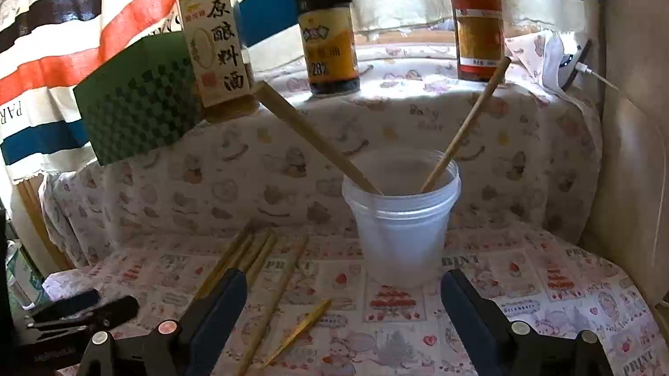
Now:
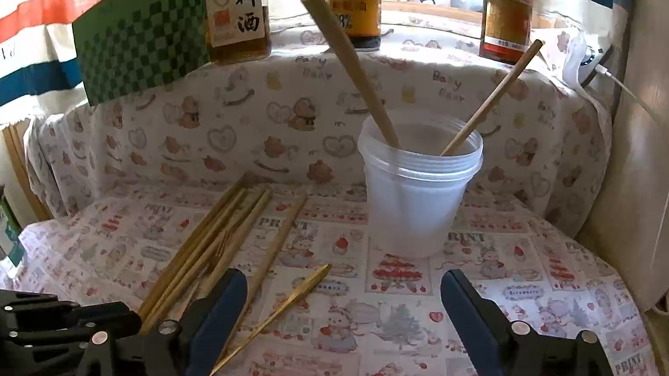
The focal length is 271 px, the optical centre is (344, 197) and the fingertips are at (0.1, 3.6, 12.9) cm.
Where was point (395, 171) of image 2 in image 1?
[375, 214]
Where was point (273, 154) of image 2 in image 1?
[273, 200]
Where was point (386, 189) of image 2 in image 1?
[371, 230]
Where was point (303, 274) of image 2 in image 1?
[307, 310]
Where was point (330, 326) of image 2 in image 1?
[331, 355]
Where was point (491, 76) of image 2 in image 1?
[468, 99]
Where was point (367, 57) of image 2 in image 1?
[345, 102]
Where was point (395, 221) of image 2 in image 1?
[383, 258]
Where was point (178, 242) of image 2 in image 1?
[194, 288]
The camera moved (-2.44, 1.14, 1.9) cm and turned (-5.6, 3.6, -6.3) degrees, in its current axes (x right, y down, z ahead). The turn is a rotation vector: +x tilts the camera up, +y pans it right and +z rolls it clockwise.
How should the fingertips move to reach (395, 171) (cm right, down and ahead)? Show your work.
Same point in image 1: (375, 214)
Lens distortion: small
Without the rotation = (375, 214) rotated by (5.6, -3.6, 6.3) degrees = (357, 190)
Parallax in x = 357 − 395 = -38 px
Pixels from centre = 357 − 344 = 13 px
Depth = (focal length × move right − pixels from centre × move ahead) / parallax = (271 × (-2.44) − 13 × 1.9) / (-38) = (-661.24 − 24.7) / (-38) = -685.94 / (-38) = 18.1 cm
Right of the camera = (x − centre x) × depth / focal length = (395 − 344) × 18.1 / 271 = 3.4 cm
Down from the camera = (y − centre y) × depth / focal length = (171 − 197) × 18.1 / 271 = -1.7 cm
Offset = (right, down, depth) − fingertips = (3.4, -1.7, 18.1) − (0.1, 3.6, 12.9) = (3.3, -5.3, 5.2) cm
If I closed now, would that point be between the fingertips? no
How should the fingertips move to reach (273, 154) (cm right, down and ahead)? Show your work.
Same point in image 1: (273, 200)
Lens distortion: small
Without the rotation = (273, 200) rotated by (5.6, -3.6, 6.3) degrees = (256, 164)
Parallax in x = 256 − 273 = -17 px
Pixels from centre = 256 − 344 = -88 px
Depth = (focal length × move right − pixels from centre × move ahead) / parallax = (271 × (-2.44) − (-88) × 1.9) / (-17) = (-661.24 − (-167.2)) / (-17) = -494.04 / (-17) = 29.1 cm
Right of the camera ≈ -7.9 cm
Down from the camera ≈ -4.8 cm
Offset = (right, down, depth) − fingertips = (-7.9, -4.8, 29.1) − (0.1, 3.6, 12.9) = (-8.0, -8.4, 16.2) cm
If I closed now, would that point be between the fingertips? no
